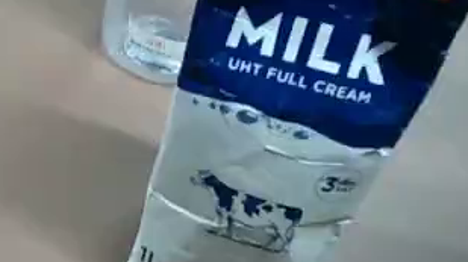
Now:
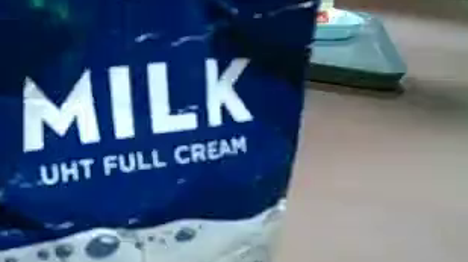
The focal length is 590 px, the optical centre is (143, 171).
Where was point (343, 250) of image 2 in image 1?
hidden
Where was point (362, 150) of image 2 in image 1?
hidden
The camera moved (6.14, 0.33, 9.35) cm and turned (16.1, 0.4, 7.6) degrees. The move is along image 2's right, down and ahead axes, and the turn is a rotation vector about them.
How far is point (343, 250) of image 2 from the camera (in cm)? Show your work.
Match in image 1: hidden, so can't triangulate
Estimated depth: about 31.6 cm
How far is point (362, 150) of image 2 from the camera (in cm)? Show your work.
Match in image 1: hidden, so can't triangulate
Estimated depth: about 44.5 cm
